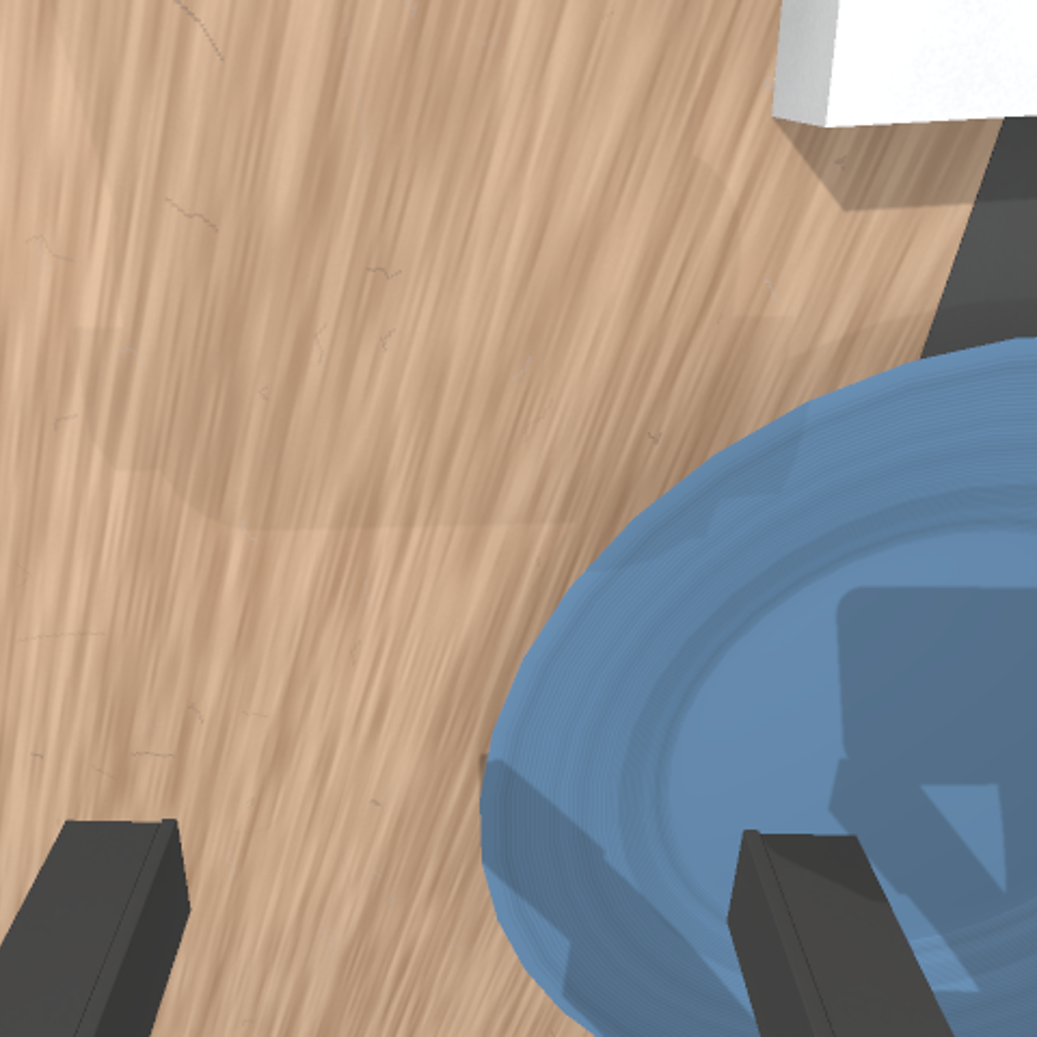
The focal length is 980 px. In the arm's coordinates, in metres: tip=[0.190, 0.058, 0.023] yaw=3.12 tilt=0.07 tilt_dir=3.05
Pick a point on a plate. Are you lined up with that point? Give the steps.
Plate: pixel (854, 690)
Going straight down, the gripper lands at: (431, 524)
Gap right in the picture ≈ 0.097 m
Gap up in the picture ≈ -0.042 m
Picture right, in the arm's axes = (cos(yaw), sin(yaw)) = (cos(3.12), sin(3.12)) = (-1.000, 0.022)
Picture up, in the arm's axes = (-sin(yaw), cos(yaw)) = (-0.022, -1.000)
Move = gap right · picture right + gap up · picture up = 0.097 · (-1.000, 0.022) + (-0.042) · (-0.022, -1.000) = (-0.096, 0.044) m
Goal = tip + move = (0.190, 0.058) + (-0.096, 0.044) = (0.094, 0.102) m
Distance to move = √((-0.096)² + 0.044²) = 0.106 m
Lined up (within 0.02 m)? 0.106 ≥ 0.02, so no
